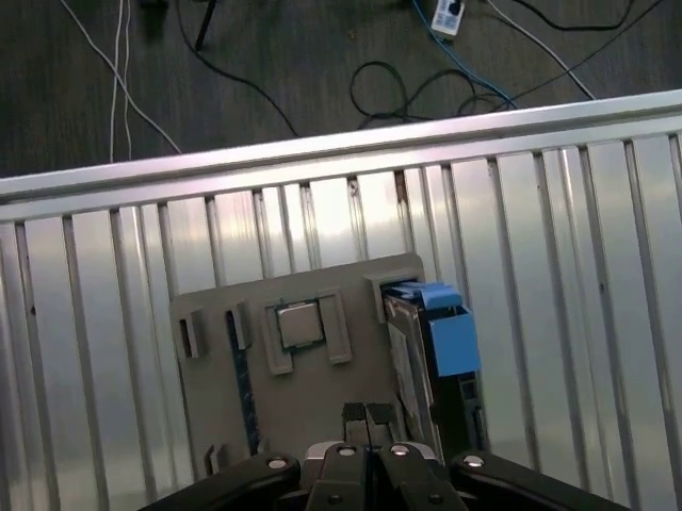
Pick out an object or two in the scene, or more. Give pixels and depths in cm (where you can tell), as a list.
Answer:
- desk (533,267): 35.8 cm
- chip (299,325): 33.4 cm
- dark narrow strip (243,373): 32.9 cm
- disk (409,357)
- dark floor (268,64): 120.5 cm
- holder (310,405): 34.1 cm

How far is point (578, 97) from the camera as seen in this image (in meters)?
1.224

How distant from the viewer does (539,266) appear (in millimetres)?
358

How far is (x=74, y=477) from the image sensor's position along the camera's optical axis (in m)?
0.345

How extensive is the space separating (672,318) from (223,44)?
48.97 inches

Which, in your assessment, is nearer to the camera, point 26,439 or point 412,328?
point 412,328

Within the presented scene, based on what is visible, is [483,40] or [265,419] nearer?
[265,419]

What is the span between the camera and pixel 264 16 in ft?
3.961

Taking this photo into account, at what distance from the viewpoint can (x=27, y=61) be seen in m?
1.199

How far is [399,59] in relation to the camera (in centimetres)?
121.1

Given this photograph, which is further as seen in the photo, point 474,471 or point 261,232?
point 261,232

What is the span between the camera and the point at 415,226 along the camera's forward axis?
0.356m

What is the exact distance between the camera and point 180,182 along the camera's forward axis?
0.353 metres

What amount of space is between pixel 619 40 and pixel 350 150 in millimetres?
1323

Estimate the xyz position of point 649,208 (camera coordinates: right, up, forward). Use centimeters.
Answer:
(26.8, 4.5, 36.0)

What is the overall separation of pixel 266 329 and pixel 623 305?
11.88 inches

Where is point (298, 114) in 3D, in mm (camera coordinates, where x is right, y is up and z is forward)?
(-113, 416, 1204)

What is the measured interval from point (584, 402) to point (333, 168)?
29.1 centimetres
